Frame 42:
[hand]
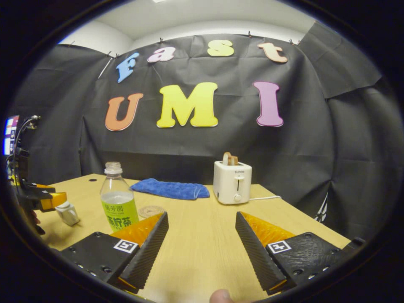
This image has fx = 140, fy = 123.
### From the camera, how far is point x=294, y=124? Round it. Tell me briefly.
Point x=294, y=124 sits 61 cm from the camera.

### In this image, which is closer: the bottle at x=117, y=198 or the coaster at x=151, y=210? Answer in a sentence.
Comparing how far the bottle at x=117, y=198 and the coaster at x=151, y=210 are from the camera, the nearer is the bottle.

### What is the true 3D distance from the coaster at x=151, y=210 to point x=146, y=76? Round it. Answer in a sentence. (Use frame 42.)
The estimated distance from point x=146, y=76 to the coaster at x=151, y=210 is 102 cm.

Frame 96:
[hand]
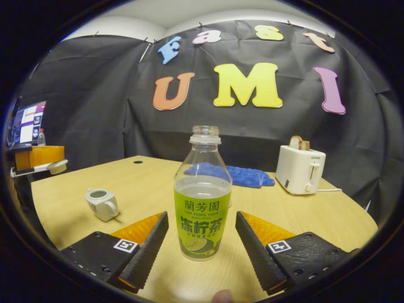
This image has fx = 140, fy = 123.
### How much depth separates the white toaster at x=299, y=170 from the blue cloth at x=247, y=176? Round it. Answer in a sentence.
Seen from the camera, the blue cloth at x=247, y=176 lies further off than the white toaster at x=299, y=170 by about 18 cm.

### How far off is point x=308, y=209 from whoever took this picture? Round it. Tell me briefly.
The picture puts point x=308, y=209 at a depth of 25 cm.

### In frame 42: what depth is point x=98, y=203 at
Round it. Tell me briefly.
The camera depth at point x=98, y=203 is 36 cm.

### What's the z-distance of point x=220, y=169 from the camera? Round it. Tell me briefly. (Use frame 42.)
Point x=220, y=169 lies at roughly 51 cm from the camera.

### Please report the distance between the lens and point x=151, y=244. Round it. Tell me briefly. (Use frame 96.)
The depth of point x=151, y=244 is 8 cm.

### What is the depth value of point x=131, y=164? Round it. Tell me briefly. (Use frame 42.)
Along the camera's viewing axis, point x=131, y=164 is 76 cm out.

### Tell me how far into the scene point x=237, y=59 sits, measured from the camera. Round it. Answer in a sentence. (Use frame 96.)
From where the picture was taken, point x=237, y=59 is about 62 cm away.

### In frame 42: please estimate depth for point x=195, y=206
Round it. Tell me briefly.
The range from the camera to point x=195, y=206 is 46 cm.

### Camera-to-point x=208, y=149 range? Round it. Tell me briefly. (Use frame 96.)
The distance between the lens and point x=208, y=149 is 13 cm.

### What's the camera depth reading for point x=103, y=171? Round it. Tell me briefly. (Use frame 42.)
Point x=103, y=171 appears at a camera distance of 80 cm.

